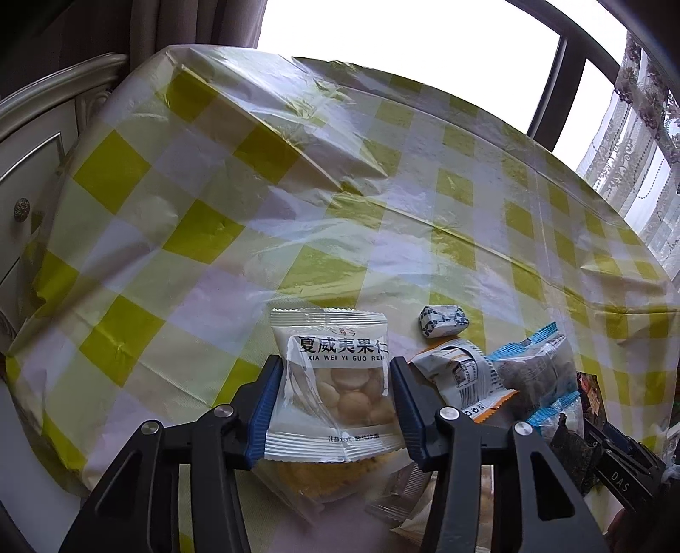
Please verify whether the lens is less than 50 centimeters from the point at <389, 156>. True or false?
True.
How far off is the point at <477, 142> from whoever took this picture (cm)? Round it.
About 34 centimeters.
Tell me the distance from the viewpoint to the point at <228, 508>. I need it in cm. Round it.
About 4 centimeters.
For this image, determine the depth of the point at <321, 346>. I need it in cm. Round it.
About 11 centimeters.
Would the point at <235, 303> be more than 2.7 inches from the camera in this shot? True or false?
True.
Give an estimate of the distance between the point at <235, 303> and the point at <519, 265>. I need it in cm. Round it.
About 31 centimeters.
